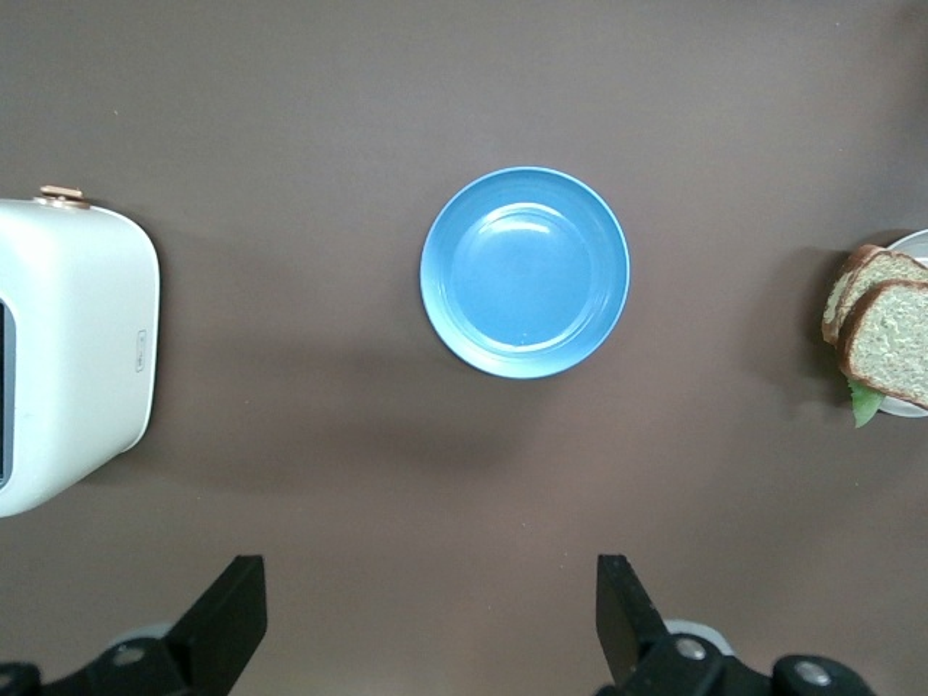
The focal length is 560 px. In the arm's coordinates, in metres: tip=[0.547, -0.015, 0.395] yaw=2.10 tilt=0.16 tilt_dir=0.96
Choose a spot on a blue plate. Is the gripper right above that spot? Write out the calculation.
Blue plate: at (524, 274)
Going straight down, the gripper lands at: (430, 323)
Error right in the image ≈ 0.093 m
Error up in the image ≈ 0.045 m
Image right, in the arm's axes = (cos(yaw), sin(yaw)) = (cos(2.10), sin(2.10)) = (-0.505, 0.863)
Image up, in the arm's axes = (-sin(yaw), cos(yaw)) = (-0.863, -0.505)
Move = error right × image right + error up × image up = 0.093 × (-0.505, 0.863) + 0.045 × (-0.863, -0.505) = (-0.086, 0.058) m
New position = tip + move = (0.547, -0.015) + (-0.086, 0.058) = (0.461, 0.043) m
Length of the move = √((-0.086)² + 0.058²) = 0.104 m
Lined up (within 0.02 m)? 0.104 ≥ 0.02, so no
